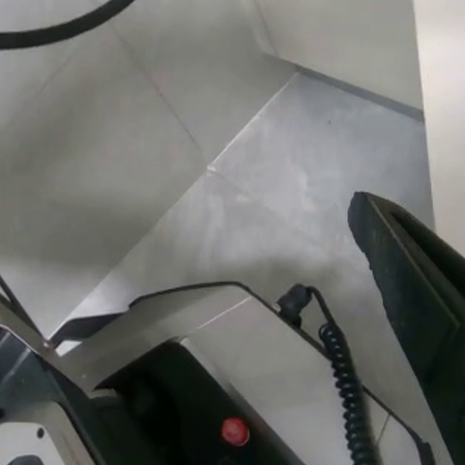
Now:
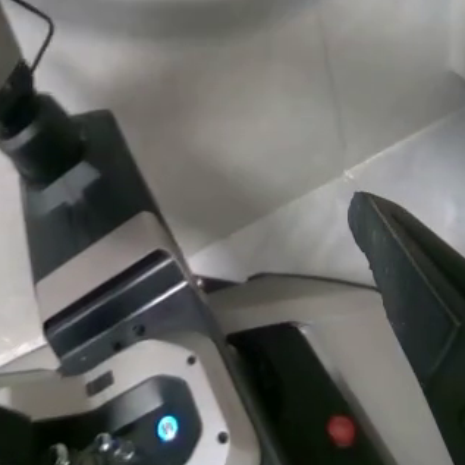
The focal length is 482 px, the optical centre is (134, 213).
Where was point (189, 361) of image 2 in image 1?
[39, 435]
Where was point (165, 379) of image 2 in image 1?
[20, 460]
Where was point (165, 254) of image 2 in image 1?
[1, 330]
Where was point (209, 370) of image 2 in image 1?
[57, 438]
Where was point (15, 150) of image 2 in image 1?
out of view
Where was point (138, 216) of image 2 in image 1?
out of view
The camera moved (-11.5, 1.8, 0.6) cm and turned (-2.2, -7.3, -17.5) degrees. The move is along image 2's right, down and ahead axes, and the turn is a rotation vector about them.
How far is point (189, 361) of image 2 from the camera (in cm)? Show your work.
In image 1: (39, 435)
Lens distortion: small
Without the rotation = (39, 435) rotated by (2.2, 7.3, 17.5) degrees = (45, 380)
Shift in x = 45 - 189 = -144 px
Pixels from centre = 45 - 134 = -89 px
Depth = (focal length × move right - pixels from centre × move ahead) / shift = (482 × (-11.5) - (-89) × 0.6) / (-144) = (-5543 - (-53.4)) / (-144) = -5489.6 / (-144) = 38.1 cm
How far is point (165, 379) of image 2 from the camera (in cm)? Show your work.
In image 1: (20, 460)
Lens distortion: small
Without the rotation = (20, 460) rotated by (2.2, 7.3, 17.5) degrees = (21, 396)
Shift in x = 21 - 165 = -144 px
Pixels from centre = 21 - 134 = -113 px
Depth = (focal length × move right - pixels from centre × move ahead) / shift = (482 × (-11.5) - (-113) × 0.6) / (-144) = (-5543 - (-67.8)) / (-144) = -5475.2 / (-144) = 38.0 cm
